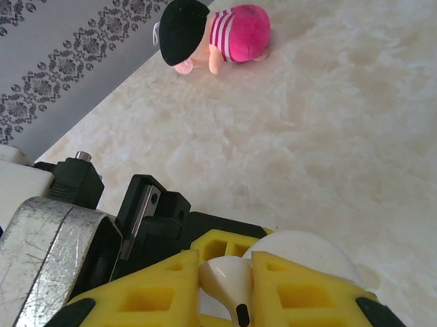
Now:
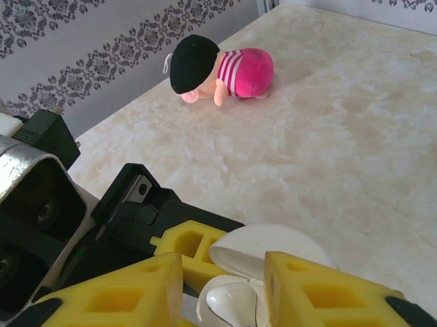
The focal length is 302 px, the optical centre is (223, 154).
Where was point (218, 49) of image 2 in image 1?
[208, 11]
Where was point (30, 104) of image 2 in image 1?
[25, 94]
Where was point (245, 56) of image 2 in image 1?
[237, 15]
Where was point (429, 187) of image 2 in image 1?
out of view
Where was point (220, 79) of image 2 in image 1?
[213, 45]
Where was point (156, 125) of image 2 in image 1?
[153, 101]
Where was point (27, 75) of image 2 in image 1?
[16, 65]
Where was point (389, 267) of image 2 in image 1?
[404, 235]
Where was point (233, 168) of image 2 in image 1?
[235, 141]
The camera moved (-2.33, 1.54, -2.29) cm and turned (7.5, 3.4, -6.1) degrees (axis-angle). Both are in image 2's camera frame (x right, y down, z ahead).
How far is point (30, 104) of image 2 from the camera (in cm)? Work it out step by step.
In image 1: (25, 94)
Lens distortion: small
With the camera's turn undone = (25, 94) rotated by (-7.5, -3.4, 6.1) degrees = (9, 111)
Disparity in x = 9 - 30 = -21 px
Pixels from centre = 9 - 223 = -214 px
Depth = (focal length × move right - pixels from centre × move ahead) / disparity = (302 × (-2.33) - (-214) × (-2.29)) / (-21) = (-703.66 - 490.06) / (-21) = -1193.72 / (-21) = 56.8 cm
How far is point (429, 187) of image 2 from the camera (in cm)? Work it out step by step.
In image 1: out of view, so can't triangulate
Depth ≈ 33.0 cm
